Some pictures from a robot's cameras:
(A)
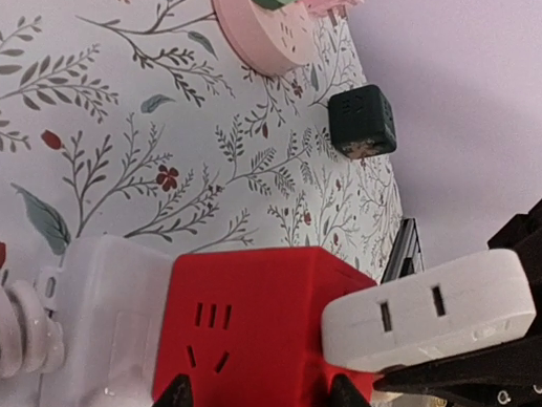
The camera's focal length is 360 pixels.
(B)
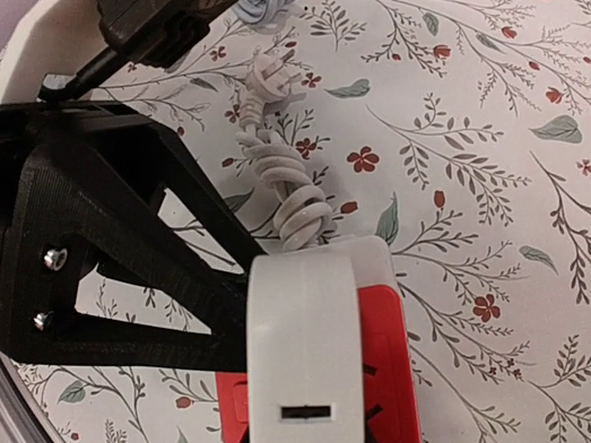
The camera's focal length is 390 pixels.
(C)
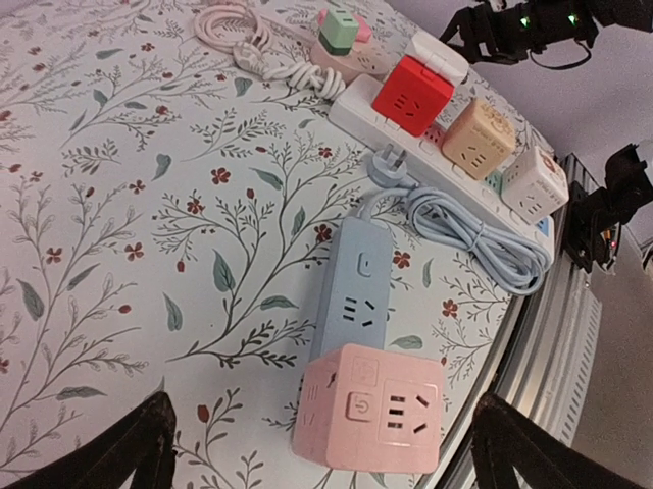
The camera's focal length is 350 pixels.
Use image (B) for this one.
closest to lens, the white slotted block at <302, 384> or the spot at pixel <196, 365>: white slotted block at <302, 384>
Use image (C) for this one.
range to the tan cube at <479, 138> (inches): 12
